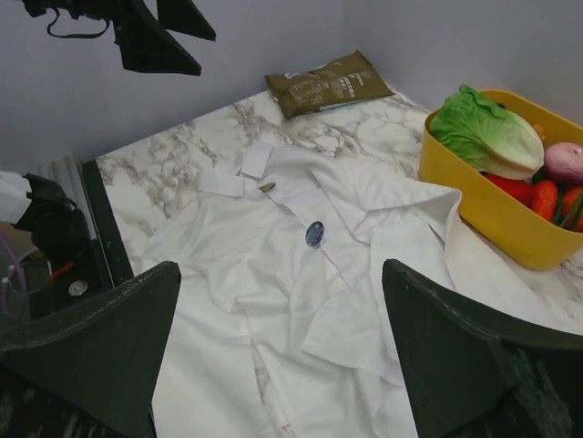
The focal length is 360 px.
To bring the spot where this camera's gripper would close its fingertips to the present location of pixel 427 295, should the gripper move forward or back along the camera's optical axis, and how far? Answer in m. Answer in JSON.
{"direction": "back", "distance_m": 0.049}

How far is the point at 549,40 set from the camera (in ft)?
1.793

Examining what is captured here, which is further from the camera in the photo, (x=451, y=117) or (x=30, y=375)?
(x=451, y=117)

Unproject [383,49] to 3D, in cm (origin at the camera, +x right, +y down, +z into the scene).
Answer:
(22.0, -41.7, 86.7)

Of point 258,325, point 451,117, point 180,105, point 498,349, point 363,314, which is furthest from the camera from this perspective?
point 180,105

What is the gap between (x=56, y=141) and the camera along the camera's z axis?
777 mm

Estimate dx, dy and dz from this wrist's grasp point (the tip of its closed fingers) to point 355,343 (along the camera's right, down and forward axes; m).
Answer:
(0.086, 0.138, 0.310)

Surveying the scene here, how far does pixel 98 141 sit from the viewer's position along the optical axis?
0.823m

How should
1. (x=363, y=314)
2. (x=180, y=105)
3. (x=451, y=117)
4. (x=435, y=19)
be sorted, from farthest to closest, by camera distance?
1. (x=180, y=105)
2. (x=435, y=19)
3. (x=451, y=117)
4. (x=363, y=314)

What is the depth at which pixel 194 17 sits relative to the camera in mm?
470

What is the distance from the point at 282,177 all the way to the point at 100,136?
0.448 meters

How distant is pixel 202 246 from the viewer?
24.50 inches

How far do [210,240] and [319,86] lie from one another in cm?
44.3

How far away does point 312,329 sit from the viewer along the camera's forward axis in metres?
0.480

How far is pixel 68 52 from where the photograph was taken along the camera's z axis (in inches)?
26.87

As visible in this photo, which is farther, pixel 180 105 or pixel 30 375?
pixel 180 105

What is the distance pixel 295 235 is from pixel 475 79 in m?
0.468

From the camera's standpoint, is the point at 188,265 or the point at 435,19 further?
the point at 435,19

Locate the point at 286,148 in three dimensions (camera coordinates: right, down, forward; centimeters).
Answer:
(-1.5, -14.4, 71.3)

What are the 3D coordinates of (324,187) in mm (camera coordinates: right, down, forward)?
(58, -62, 671)

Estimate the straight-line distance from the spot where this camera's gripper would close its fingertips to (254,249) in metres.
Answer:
0.456

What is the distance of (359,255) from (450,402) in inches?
19.61

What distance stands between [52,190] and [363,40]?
2.578 ft

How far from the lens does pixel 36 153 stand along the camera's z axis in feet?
2.534

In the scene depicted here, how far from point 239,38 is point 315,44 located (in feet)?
0.727

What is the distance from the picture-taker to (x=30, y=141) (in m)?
0.750

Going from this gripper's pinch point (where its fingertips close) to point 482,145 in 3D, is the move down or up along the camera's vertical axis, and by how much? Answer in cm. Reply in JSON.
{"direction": "up", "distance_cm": 13.6}
